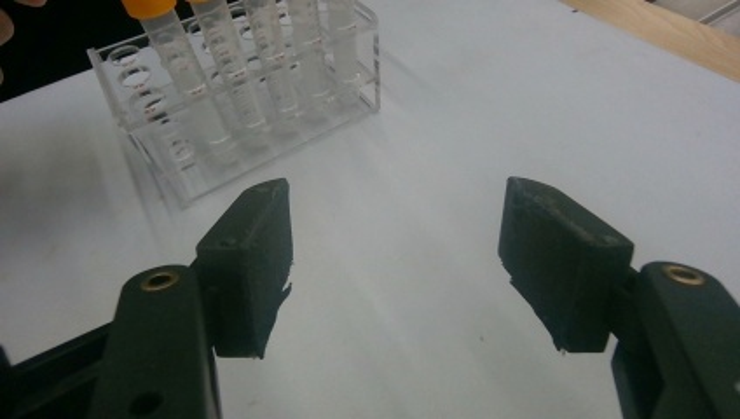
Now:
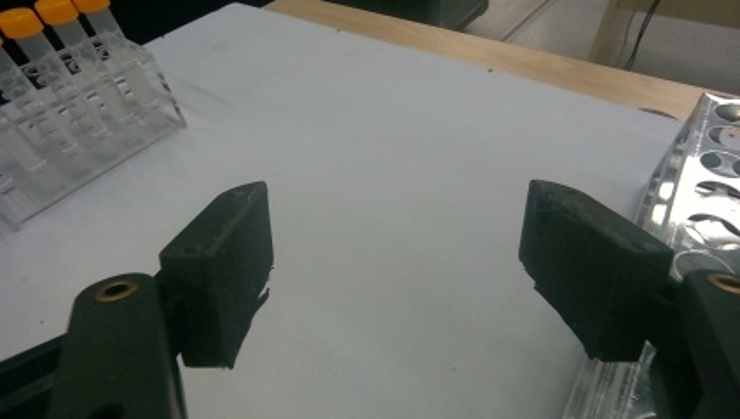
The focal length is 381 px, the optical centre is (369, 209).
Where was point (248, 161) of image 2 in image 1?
[458, 187]
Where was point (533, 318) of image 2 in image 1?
out of view
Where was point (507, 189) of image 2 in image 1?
out of view
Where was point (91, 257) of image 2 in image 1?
hidden
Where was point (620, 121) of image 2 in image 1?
out of view
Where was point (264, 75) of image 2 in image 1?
[476, 58]
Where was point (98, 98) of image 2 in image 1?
[301, 69]
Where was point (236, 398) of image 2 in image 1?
out of view
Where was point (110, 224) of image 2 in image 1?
hidden
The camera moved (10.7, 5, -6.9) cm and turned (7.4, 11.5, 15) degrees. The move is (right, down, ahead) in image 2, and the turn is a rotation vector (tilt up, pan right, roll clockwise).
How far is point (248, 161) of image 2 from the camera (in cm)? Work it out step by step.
Same point in image 1: (458, 187)
Lens distortion: small
Corrected for the turn = (458, 187) rotated by (-7.4, -11.5, -15) degrees = (379, 224)
Disparity in x = 379 - 248 = 131 px
Pixels from centre = 379 - 369 = 10 px
Depth = (focal length · move right - pixels from centre · move ahead) / disparity = (381 · 10.7 - 10 · (-6.9)) / 131 = (4076.7 - (-69)) / 131 = 4145.7 / 131 = 31.6 cm
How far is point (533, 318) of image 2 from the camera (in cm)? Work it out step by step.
Same point in image 1: out of view, so can't triangulate
Depth by eye ≈ 20.8 cm
